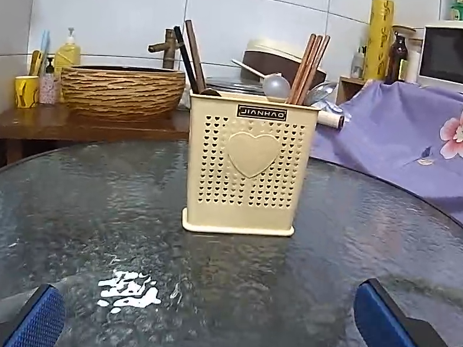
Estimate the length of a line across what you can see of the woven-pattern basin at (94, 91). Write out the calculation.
Physical size ~ 14.0 cm
Opposite edges: (121, 119), (123, 67)
Size in the image = sqrt((123 - 121)**2 + (119 - 67)**2) = 52 px
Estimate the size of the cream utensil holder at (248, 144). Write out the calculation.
Physical size ~ 13.3 cm
Opposite edges: (188, 160), (306, 169)
Size in the image = sqrt((306 - 188)**2 + (169 - 160)**2) = 118 px
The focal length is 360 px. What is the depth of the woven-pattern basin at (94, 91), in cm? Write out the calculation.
Depth = focal length * physical size / size in the image = 360 * 14.0 / 52 = 96.9 cm
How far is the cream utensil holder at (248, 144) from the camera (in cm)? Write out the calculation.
Depth = focal length * physical size / size in the image = 360 * 13.3 / 118 = 40.6 cm
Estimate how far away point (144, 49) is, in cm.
129.3
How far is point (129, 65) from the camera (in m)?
1.299
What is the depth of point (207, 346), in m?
0.247
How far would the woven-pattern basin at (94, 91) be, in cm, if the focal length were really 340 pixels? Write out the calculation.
Depth = focal length * physical size / size in the image = 340 * 14.0 / 52 = 91.5 cm
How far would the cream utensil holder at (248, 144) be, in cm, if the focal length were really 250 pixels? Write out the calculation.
Depth = focal length * physical size / size in the image = 250 * 13.3 / 118 = 28.2 cm
